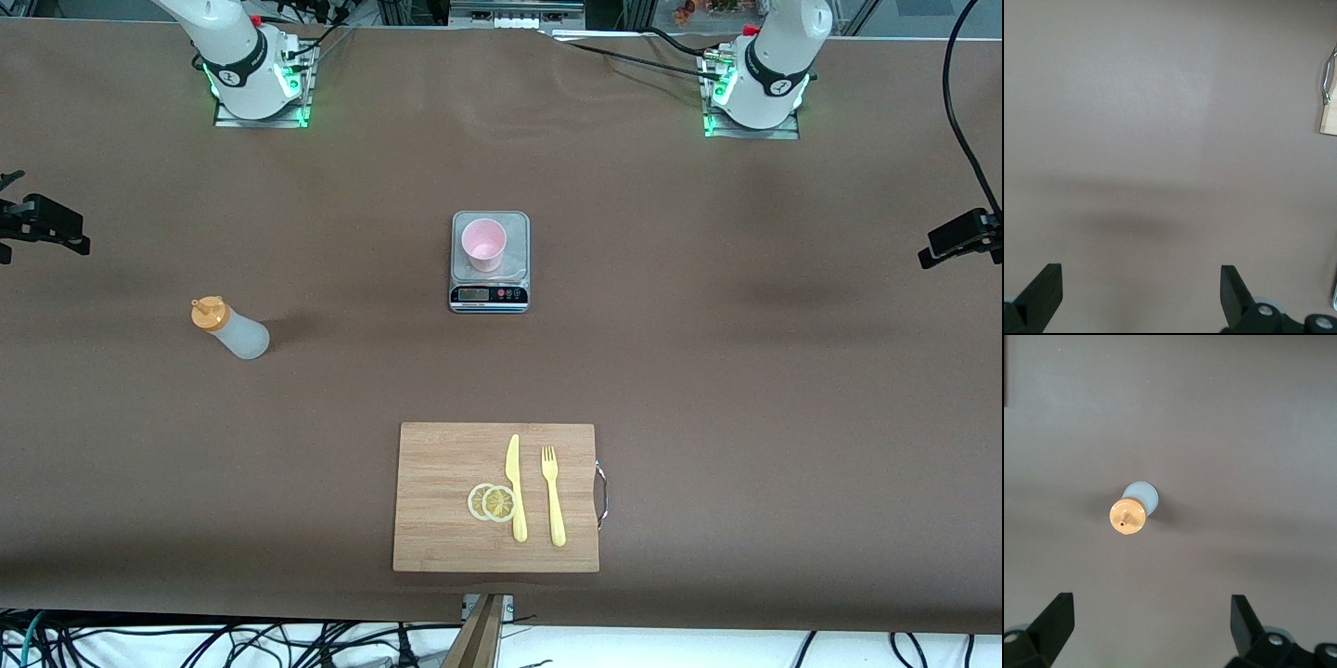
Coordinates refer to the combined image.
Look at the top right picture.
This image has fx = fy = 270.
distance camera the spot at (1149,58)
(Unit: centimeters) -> about 52.4 cm
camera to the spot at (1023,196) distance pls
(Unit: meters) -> about 0.530 m
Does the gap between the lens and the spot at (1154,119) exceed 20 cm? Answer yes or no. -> yes
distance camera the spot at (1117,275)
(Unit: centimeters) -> about 57.8 cm
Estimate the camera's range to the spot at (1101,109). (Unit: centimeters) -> about 52.6 cm
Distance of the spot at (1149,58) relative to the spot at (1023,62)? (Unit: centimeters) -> about 24.0 cm
